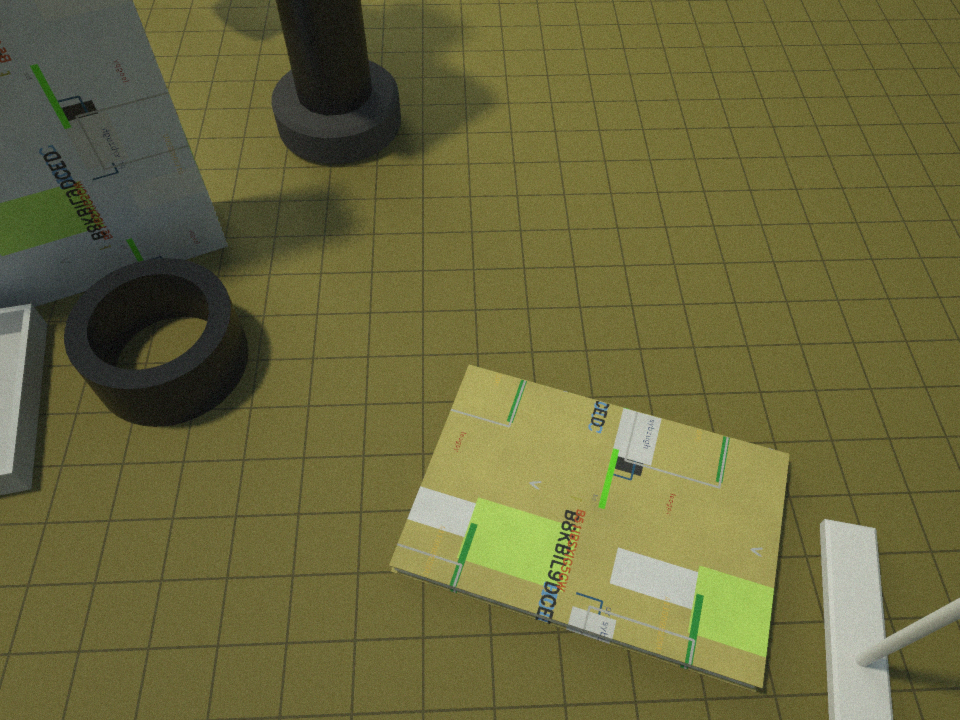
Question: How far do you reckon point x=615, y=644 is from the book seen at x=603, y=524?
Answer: Roughly 6.7 cm

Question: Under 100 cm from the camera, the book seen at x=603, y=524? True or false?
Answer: True

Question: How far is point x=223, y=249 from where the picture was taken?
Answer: Roughly 59.0 cm

